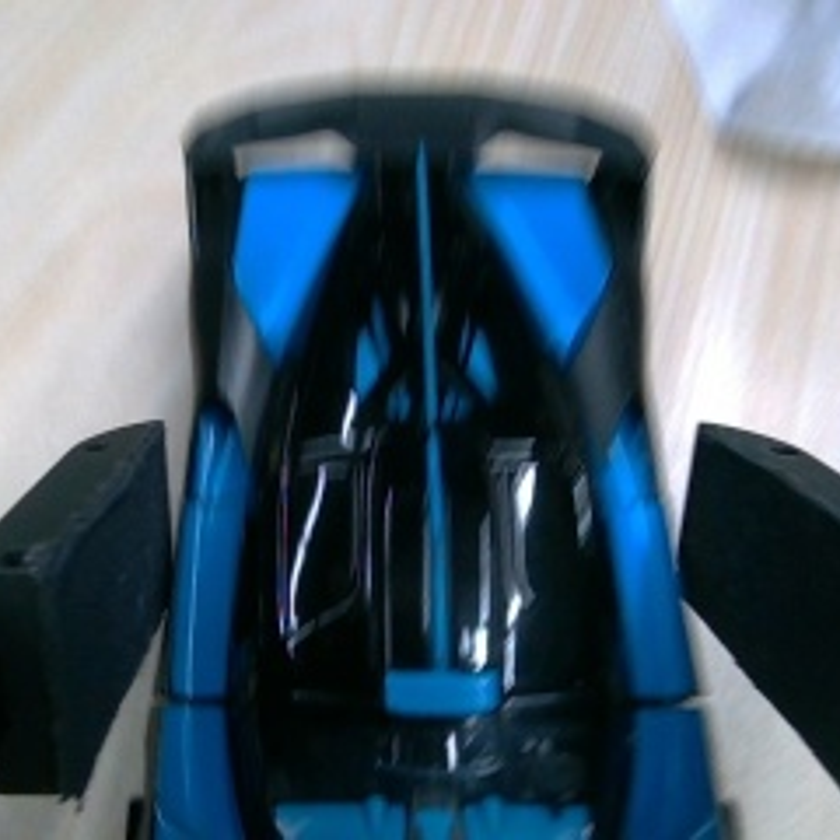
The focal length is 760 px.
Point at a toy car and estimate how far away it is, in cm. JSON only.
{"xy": [428, 684], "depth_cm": 7.1}
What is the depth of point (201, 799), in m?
0.071
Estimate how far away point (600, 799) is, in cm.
7.2
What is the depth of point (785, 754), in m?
0.106
